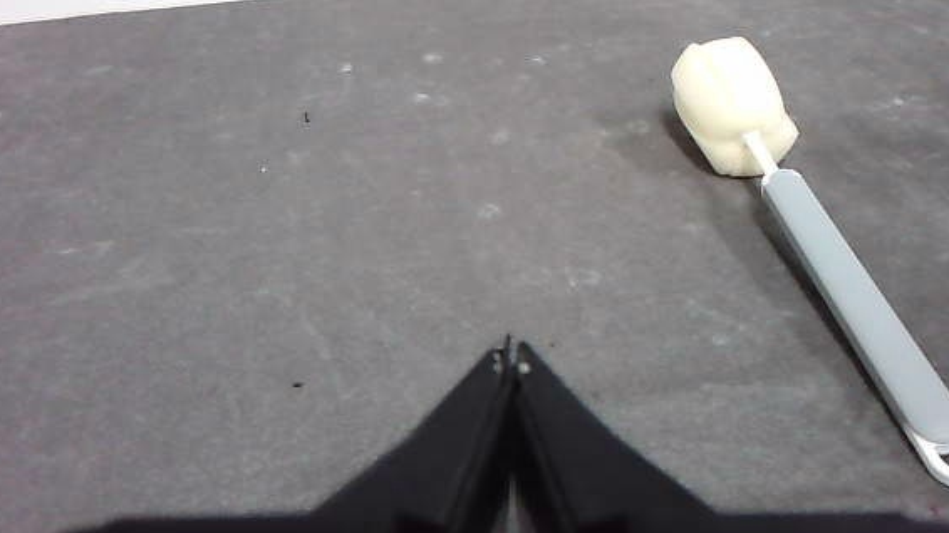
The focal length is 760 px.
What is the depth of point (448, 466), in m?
0.088
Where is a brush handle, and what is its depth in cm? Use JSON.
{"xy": [931, 418], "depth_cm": 25.6}
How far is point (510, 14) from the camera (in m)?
0.667
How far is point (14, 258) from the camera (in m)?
0.376
